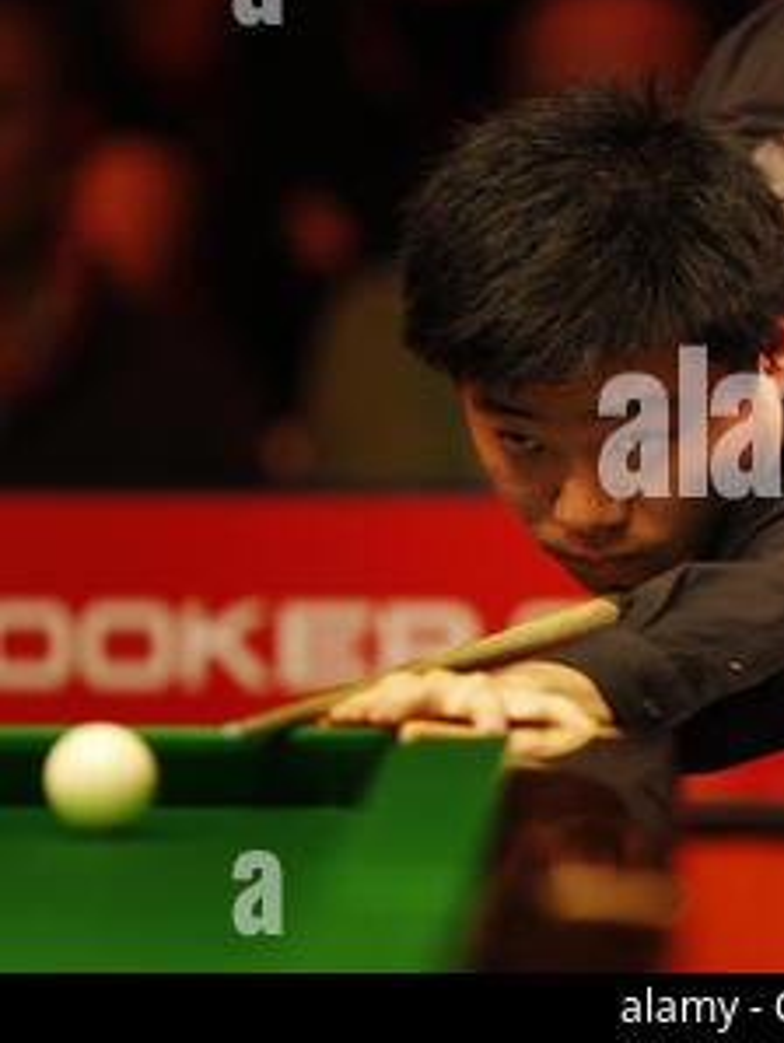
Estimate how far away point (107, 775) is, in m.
4.176
